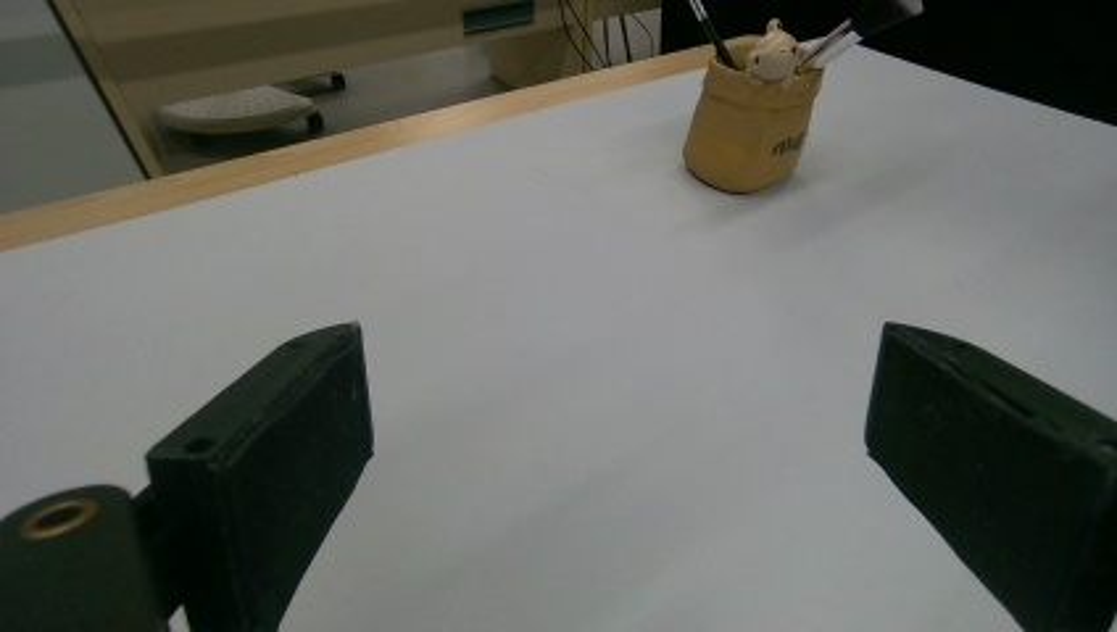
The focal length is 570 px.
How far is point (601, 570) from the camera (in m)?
0.203
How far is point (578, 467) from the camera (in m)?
0.234
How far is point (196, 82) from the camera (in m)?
1.246
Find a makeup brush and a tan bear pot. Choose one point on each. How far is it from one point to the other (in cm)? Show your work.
Makeup brush: at (712, 30), depth ≈ 37.4 cm
Tan bear pot: at (746, 138), depth ≈ 36.7 cm
Difference in the image plane ≈ 7.6 cm
Depth difference = 37.4 − 36.7 = 0.7 cm
Straight-line distance = √(difference in the image plane² + depth difference²) = √(7.6² + 0.7²) = 7.6 cm
